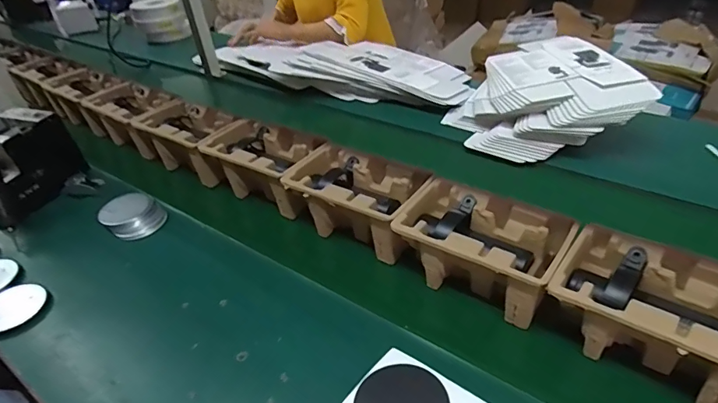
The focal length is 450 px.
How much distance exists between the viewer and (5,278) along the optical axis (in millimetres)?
779

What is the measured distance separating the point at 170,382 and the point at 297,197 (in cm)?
35.2

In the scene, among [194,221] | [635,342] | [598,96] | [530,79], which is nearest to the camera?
[635,342]

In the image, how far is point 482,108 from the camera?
3.498ft

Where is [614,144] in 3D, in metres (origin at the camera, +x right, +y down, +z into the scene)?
(0.559, -0.124, 0.972)

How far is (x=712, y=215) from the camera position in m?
0.87

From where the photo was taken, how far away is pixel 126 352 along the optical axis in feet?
2.06

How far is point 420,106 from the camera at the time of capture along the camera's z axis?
1.19 meters

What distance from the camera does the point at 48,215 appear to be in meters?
0.94

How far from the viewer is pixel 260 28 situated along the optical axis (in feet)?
5.46

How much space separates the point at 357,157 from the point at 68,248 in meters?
0.55

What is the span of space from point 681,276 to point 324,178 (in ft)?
1.71

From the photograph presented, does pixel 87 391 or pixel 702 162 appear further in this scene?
pixel 702 162

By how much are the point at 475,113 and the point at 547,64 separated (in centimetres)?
23.6

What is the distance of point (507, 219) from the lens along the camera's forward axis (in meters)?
0.66

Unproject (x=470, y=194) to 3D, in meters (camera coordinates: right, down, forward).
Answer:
(0.171, -0.009, 0.681)

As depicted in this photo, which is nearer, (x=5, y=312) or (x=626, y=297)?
(x=626, y=297)

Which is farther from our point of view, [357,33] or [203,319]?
[357,33]

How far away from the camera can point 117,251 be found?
80.7 centimetres

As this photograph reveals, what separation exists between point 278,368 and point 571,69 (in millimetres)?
925

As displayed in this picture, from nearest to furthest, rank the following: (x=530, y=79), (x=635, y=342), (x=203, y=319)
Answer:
1. (x=635, y=342)
2. (x=203, y=319)
3. (x=530, y=79)

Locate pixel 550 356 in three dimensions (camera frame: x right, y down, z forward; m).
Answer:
(0.281, 0.227, 0.634)

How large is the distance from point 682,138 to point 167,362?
3.518ft
